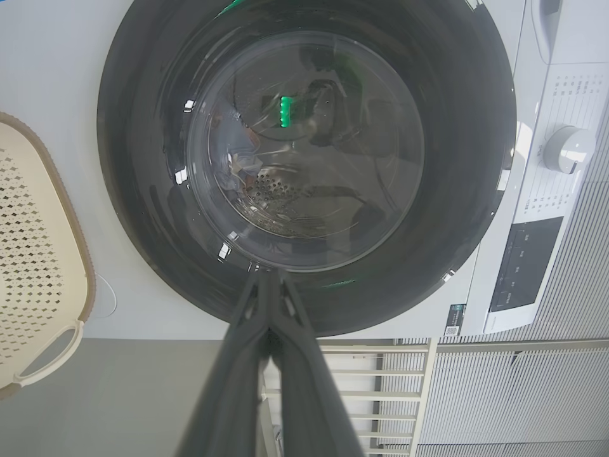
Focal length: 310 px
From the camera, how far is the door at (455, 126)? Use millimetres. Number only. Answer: 365
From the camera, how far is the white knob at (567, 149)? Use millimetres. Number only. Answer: 406
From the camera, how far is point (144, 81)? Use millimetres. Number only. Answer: 341
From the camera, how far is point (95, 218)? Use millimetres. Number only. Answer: 447
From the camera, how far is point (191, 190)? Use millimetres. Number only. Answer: 417
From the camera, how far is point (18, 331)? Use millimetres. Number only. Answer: 383
